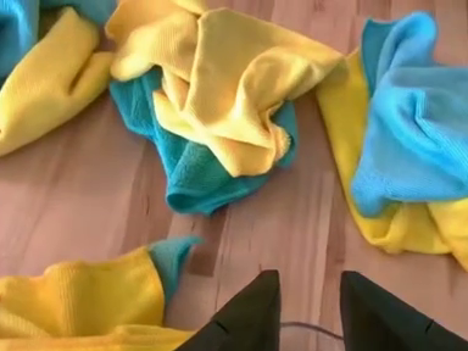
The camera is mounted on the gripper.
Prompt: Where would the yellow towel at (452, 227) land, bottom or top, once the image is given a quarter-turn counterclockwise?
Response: top

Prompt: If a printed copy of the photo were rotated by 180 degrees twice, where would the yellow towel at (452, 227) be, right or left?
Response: right

